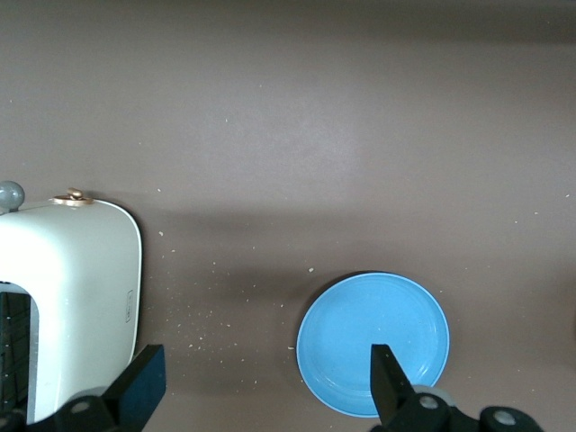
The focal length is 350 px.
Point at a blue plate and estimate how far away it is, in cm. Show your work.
Pixel: (371, 308)
Edges: (303, 379), (438, 304)
Apparent size = √((438 − 303)² + (379 − 304)²) = 154 px
Actual size ≈ 19.9 cm
Depth = focal length × actual size / apparent size = 350 × 19.9 / 154 = 45.2 cm
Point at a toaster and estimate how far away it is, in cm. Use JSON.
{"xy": [70, 247], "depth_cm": 29.7}
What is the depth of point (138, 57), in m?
0.41
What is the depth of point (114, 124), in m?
0.42
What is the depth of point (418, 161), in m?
0.44
